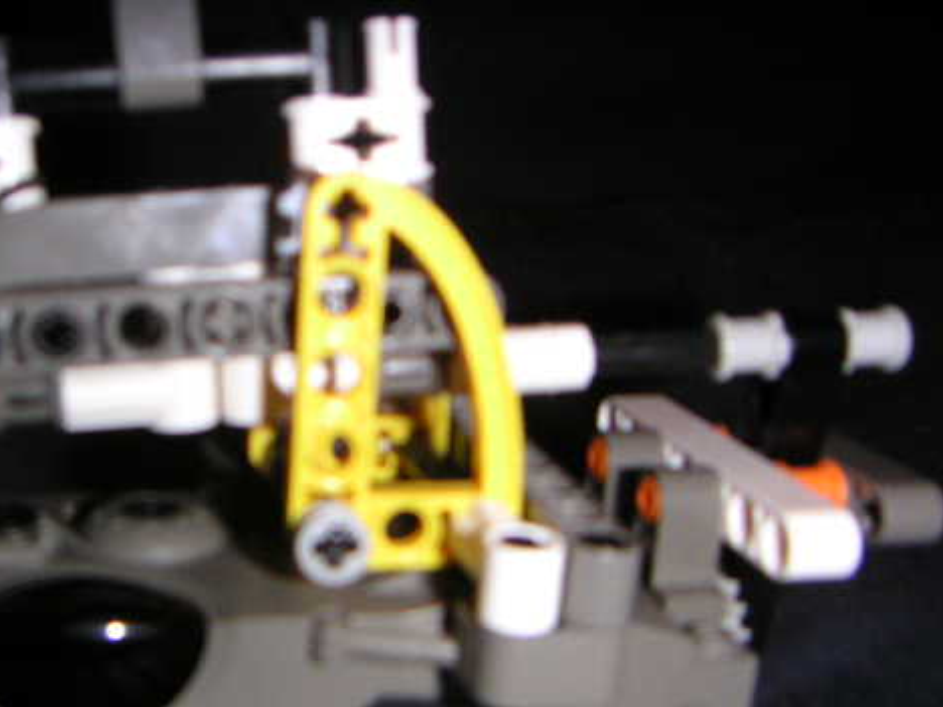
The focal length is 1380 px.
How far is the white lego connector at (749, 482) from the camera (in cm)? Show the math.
Edge pixels: (598, 412), (856, 571)
Actual size ≈ 3.7 cm
Size in pixels = √((856 − 598)² + (571 − 412)²) = 303 px
Distance = focal length × actual size ÷ size in pixels = 1380 × 3.7 ÷ 303 = 16.9 cm
